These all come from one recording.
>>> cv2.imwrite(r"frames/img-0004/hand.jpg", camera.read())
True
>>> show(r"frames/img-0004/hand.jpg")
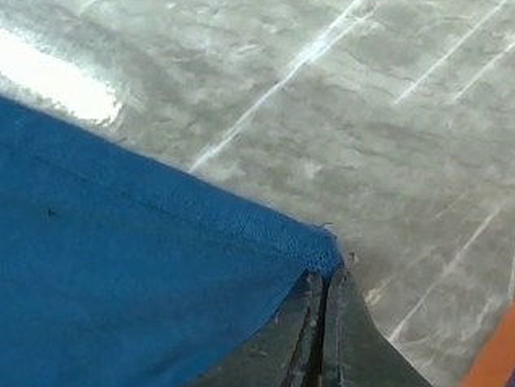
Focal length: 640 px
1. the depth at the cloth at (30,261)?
roughly 287 millimetres
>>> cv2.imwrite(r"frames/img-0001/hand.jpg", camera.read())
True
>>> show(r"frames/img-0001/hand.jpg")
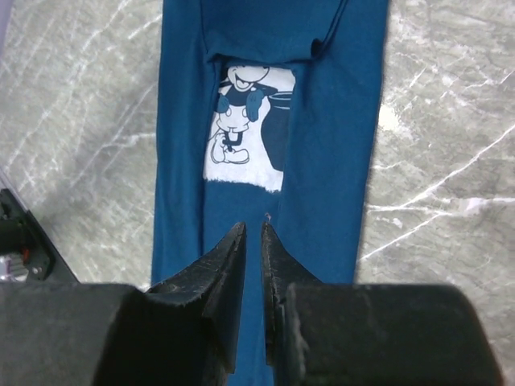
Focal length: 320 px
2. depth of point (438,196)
roughly 247 millimetres
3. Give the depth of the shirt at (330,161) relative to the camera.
roughly 280 millimetres
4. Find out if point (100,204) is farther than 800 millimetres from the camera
no
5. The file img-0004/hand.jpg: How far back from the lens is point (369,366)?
roughly 87 millimetres
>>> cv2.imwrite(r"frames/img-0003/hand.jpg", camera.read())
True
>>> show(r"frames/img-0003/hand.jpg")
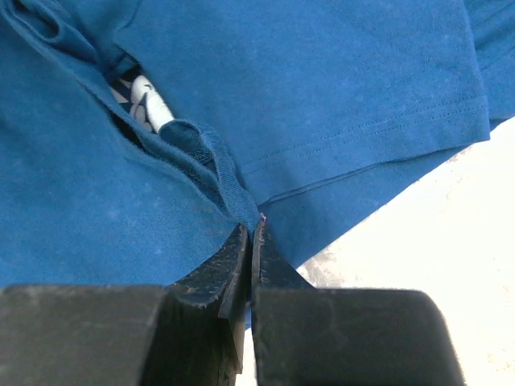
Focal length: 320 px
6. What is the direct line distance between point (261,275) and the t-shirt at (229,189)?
roughly 68 millimetres
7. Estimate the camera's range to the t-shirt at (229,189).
roughly 148 millimetres
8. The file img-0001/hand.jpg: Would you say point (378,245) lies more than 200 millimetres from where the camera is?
yes
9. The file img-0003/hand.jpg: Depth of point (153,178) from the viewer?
roughly 182 millimetres
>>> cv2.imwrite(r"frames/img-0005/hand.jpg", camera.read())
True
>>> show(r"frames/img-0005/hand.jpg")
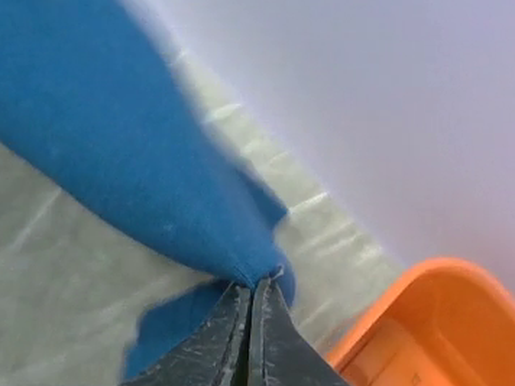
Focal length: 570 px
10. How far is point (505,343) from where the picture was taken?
roughly 520 millimetres
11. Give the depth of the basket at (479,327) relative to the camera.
roughly 531 millimetres
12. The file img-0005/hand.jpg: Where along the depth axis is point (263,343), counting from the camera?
roughly 98 millimetres
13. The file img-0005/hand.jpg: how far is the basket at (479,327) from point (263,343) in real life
roughly 493 millimetres
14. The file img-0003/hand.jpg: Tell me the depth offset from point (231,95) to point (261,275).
roughly -99 millimetres
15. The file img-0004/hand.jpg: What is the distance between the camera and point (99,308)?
roughly 290 millimetres
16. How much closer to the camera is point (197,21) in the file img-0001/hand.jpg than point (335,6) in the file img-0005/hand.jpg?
182 millimetres
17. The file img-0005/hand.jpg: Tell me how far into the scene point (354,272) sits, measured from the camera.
roughly 655 millimetres
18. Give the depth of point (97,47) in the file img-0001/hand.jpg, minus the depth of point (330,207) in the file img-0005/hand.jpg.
-240 millimetres
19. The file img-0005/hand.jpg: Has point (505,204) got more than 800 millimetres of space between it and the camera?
no
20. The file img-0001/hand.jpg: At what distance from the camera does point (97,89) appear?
roughly 444 millimetres
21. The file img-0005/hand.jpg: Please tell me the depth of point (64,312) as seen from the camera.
roughly 526 millimetres
